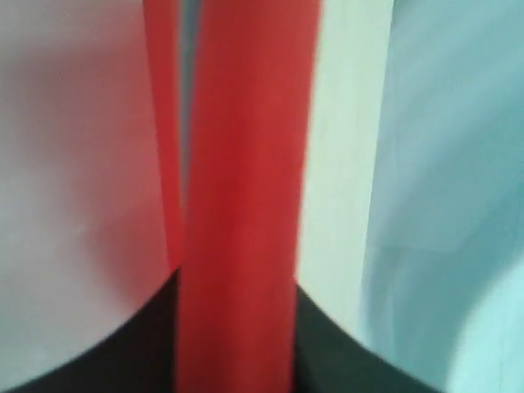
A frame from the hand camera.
TCP to the tray @ x=24, y=156 along tool axis	2.1cm
L/R of the tray @ x=24, y=156 w.r.t. gripper	left
